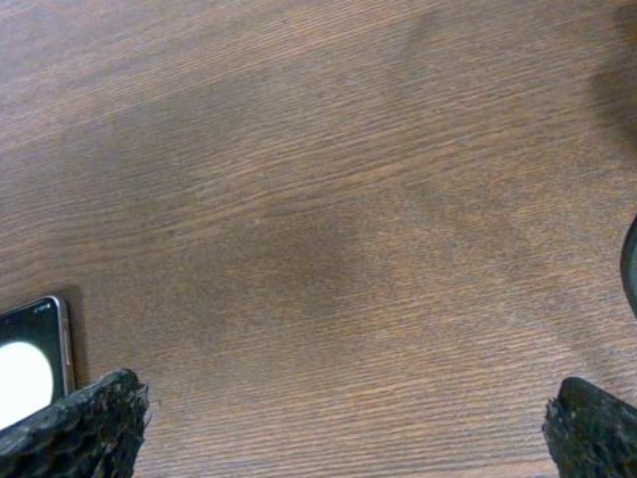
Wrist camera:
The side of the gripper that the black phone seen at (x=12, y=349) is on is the left.
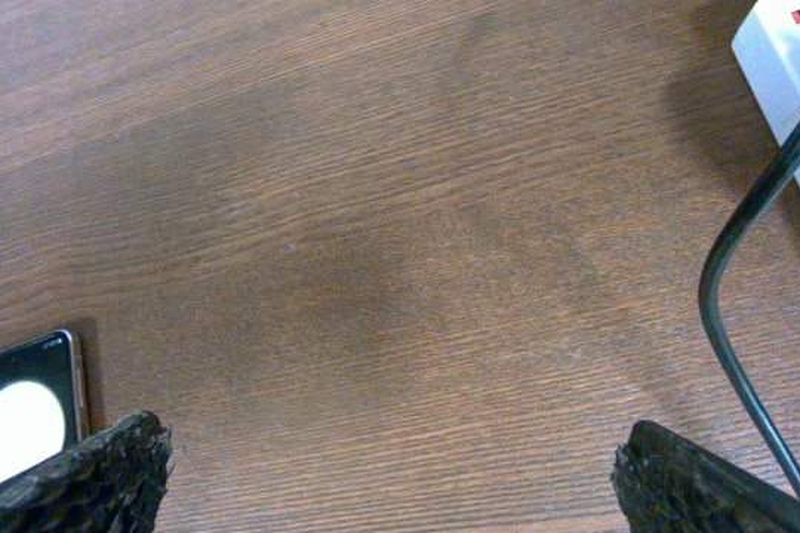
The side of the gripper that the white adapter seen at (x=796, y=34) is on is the right.
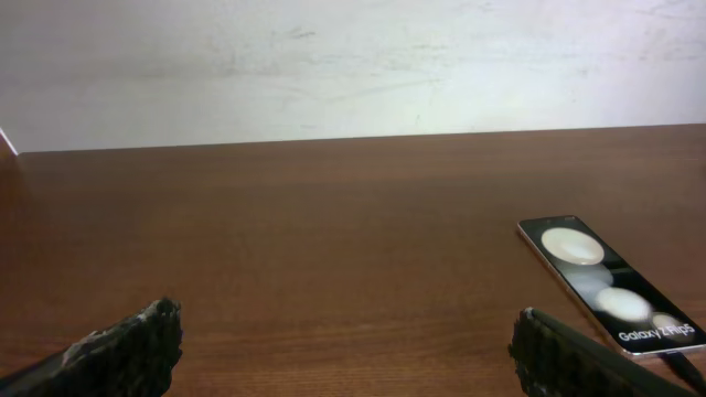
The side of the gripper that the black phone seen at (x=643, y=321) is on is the right.
